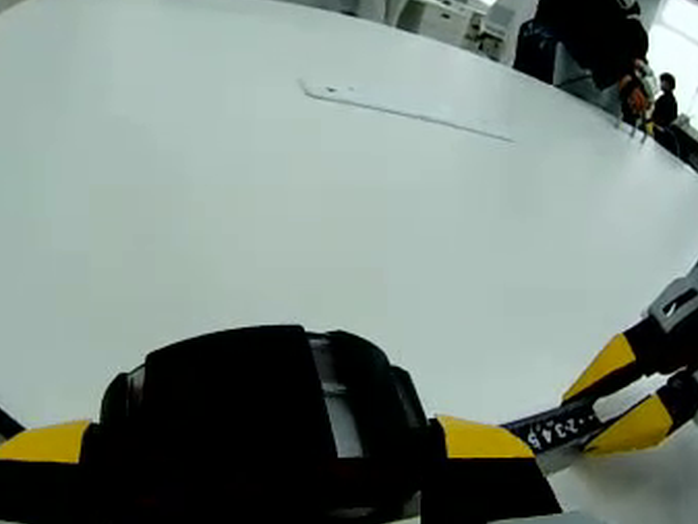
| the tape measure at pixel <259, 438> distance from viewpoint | 0.077 m. |
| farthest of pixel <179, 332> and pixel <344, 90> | Pixel <344, 90>. |
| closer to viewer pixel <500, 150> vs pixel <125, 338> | Pixel <125, 338>. |
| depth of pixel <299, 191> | 0.295 m. |
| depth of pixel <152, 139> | 0.285 m. |
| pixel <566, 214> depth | 0.427 m. |
